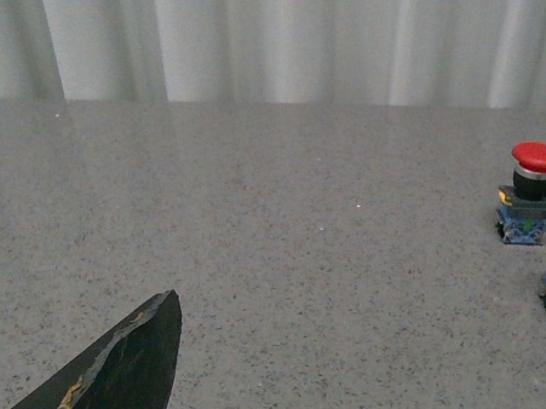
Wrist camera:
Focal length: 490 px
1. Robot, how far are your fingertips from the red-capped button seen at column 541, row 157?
Around 29.7 cm, I'd say.
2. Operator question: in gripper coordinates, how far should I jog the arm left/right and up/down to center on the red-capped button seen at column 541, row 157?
The gripper should go 14.9 cm right and 8.0 cm down.
